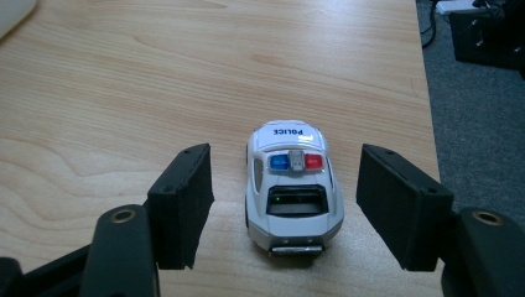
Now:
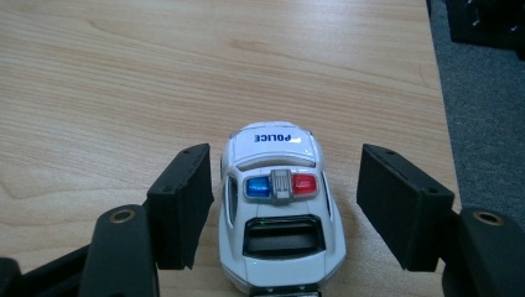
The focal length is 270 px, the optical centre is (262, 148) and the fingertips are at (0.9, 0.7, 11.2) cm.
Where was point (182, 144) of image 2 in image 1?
[212, 137]
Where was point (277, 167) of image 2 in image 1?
[292, 150]
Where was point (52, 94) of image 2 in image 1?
[106, 95]
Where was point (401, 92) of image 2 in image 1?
[395, 100]
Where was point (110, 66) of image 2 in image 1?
[152, 73]
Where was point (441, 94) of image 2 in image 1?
[428, 103]
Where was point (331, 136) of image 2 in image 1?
[334, 135]
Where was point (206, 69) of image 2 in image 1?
[231, 78]
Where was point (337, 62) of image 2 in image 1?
[341, 75]
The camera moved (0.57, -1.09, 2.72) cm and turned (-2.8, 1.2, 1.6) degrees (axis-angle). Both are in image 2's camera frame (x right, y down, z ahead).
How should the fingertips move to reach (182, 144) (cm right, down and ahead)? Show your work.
Same point in image 1: (212, 137)
Lens distortion: small
Without the rotation = (212, 137) rotated by (2.8, -1.2, -1.6) degrees = (205, 125)
Disparity in x = 205 - 182 = 23 px
Pixels from centre = 205 - 262 = -57 px
Depth = (focal length * move right - pixels from centre * move ahead) / disparity = (270 * 0.57 - (-57) * 2.72) / 23 = (153.9 - (-155.04)) / 23 = 308.94 / 23 = 13.4 cm
Right of the camera = (x - centre x) * depth / focal length = (182 - 262) * 13.4 / 270 = -4.0 cm
Down from the camera = (y - centre y) * depth / focal length = (144 - 148) * 13.4 / 270 = -0.2 cm
Offset = (right, down, depth) - fingertips = (-4.0, -0.2, 13.4) - (0.9, 0.7, 11.2) = (-4.9, -0.9, 2.2) cm
Between the fingers? no
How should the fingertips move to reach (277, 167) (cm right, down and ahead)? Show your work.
Same point in image 1: (292, 150)
Lens distortion: small
Without the rotation = (292, 150) rotated by (2.8, -1.2, -1.6) degrees = (286, 136)
Disparity in y = 136 - 167 = -31 px
Pixels from centre = 136 - 148 = -12 px
Depth = (focal length * move down - pixels from centre * move ahead) / disparity = (270 * (-1.09) - (-12) * 2.72) / (-31) = (-294.3 - (-32.64)) / (-31) = -261.66 / (-31) = 8.4 cm
Right of the camera = (x - centre x) * depth / focal length = (277 - 262) * 8.4 / 270 = 0.5 cm
Down from the camera = (y - centre y) * depth / focal length = (167 - 148) * 8.4 / 270 = 0.6 cm
Offset = (right, down, depth) - fingertips = (0.5, 0.6, 8.4) - (0.9, 0.7, 11.2) = (-0.4, -0.1, -2.8) cm
Between the fingers? maybe
